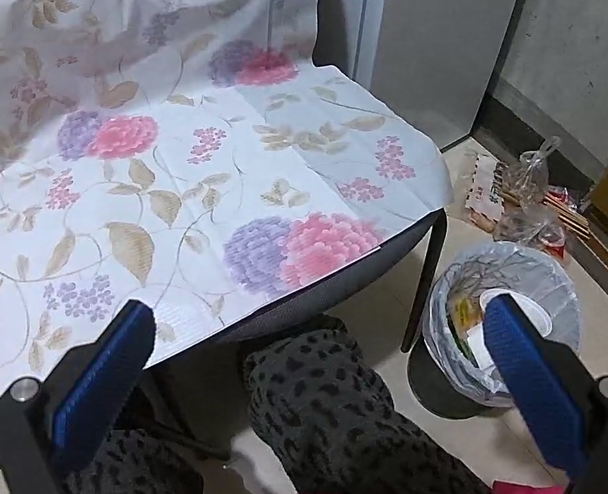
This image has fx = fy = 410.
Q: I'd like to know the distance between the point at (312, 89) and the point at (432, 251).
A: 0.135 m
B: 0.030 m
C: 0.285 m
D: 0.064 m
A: C
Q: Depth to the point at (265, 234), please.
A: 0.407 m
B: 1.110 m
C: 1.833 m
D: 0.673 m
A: A
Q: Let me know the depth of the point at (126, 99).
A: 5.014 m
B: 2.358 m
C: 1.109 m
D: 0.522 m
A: D
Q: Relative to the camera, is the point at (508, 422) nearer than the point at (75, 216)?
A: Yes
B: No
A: B
